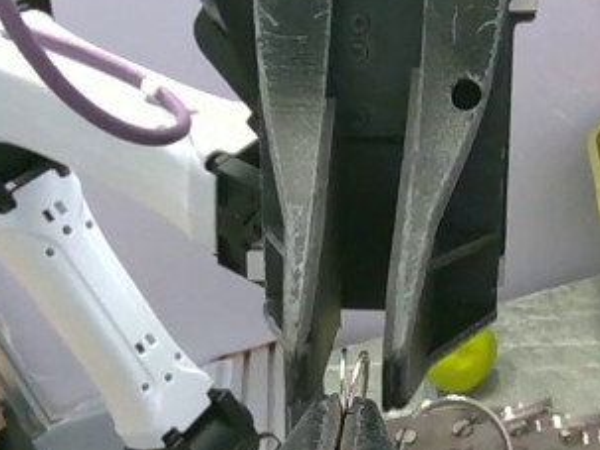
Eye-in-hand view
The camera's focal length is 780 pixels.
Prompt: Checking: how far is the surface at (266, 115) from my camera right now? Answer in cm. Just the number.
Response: 20.5

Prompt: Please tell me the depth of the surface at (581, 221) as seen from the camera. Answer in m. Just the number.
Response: 0.835

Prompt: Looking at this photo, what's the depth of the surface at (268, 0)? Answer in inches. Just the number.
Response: 8.5

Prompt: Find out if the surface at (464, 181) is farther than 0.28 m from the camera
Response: No.

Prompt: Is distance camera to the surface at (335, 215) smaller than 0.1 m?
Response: No.

